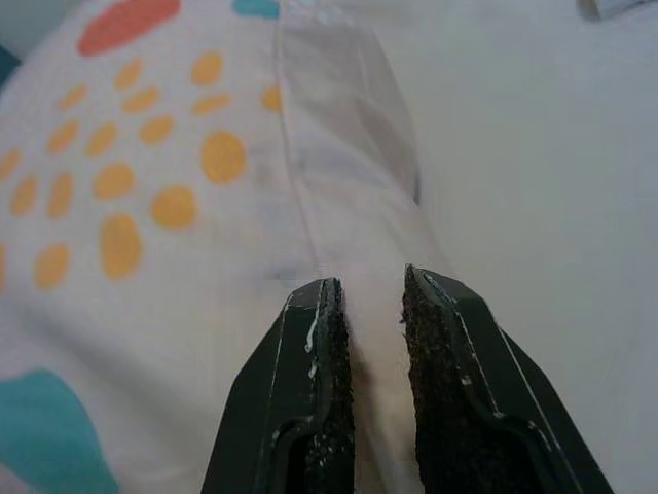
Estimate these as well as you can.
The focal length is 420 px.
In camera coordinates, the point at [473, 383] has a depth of 65 mm.
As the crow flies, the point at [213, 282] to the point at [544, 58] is 210 mm.
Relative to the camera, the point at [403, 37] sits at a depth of 315 mm.
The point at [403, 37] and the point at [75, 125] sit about 243 mm from each other.
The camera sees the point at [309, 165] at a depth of 140 mm.
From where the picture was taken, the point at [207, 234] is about 129 mm away.
